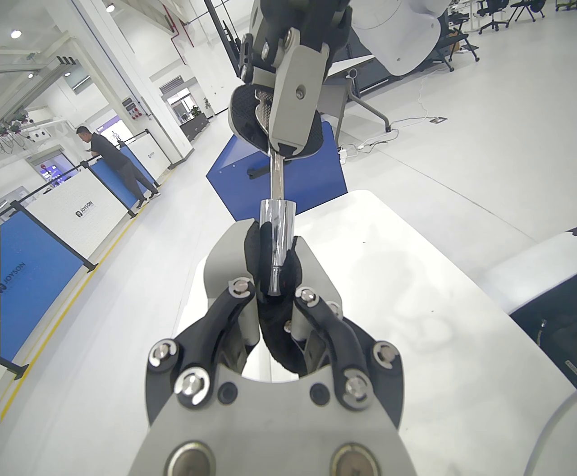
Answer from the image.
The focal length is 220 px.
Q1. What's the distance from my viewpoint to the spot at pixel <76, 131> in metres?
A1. ~3.4 m

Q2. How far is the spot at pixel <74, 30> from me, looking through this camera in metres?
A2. ~3.4 m

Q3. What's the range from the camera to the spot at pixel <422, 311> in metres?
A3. ~0.3 m

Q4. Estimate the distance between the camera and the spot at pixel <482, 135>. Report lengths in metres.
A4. ~1.6 m

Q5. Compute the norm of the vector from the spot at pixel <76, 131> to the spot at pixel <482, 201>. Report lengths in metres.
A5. ~5.3 m

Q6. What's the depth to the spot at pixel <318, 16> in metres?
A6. ~0.1 m

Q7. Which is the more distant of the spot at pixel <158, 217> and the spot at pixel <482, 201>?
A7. The spot at pixel <158, 217>

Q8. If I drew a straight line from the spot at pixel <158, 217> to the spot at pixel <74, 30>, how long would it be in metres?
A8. ~3.9 m

